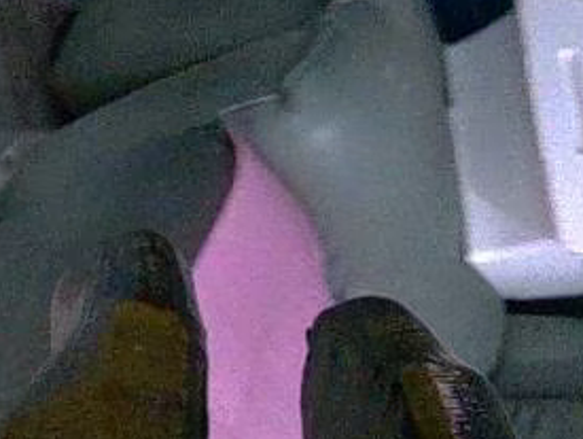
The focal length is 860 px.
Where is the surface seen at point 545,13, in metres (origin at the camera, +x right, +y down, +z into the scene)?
(0.282, -0.230, 1.043)

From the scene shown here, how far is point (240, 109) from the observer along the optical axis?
863 millimetres

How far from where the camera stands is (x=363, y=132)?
88.7 centimetres

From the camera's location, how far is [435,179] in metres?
1.012

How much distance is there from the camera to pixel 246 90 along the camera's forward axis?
34.82 inches

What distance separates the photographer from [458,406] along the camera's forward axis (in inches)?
2.83

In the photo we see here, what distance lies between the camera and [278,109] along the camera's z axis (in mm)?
846

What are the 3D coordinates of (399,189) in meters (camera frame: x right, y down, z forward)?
(0.113, -0.030, 0.957)

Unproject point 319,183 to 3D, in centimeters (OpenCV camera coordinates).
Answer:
(2.6, -3.6, 89.3)

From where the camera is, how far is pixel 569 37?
1.038m

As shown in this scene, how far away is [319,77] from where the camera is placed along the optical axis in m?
0.859

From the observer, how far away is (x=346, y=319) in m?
0.094
